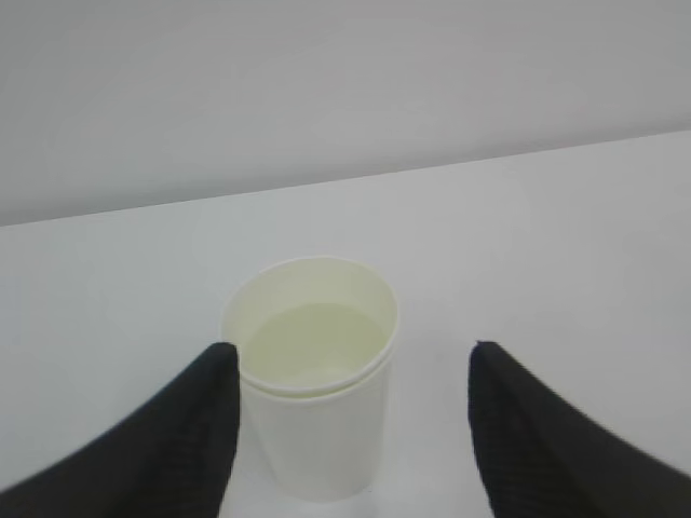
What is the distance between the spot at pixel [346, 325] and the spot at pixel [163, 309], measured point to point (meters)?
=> 0.160 meters
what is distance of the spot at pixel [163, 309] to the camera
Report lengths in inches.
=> 13.6 inches
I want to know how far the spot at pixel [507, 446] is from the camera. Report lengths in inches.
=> 3.6 inches
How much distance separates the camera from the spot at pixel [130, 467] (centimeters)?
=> 7.2 centimeters
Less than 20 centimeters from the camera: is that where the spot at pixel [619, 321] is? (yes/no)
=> no
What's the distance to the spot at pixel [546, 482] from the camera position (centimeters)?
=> 7.7 centimeters
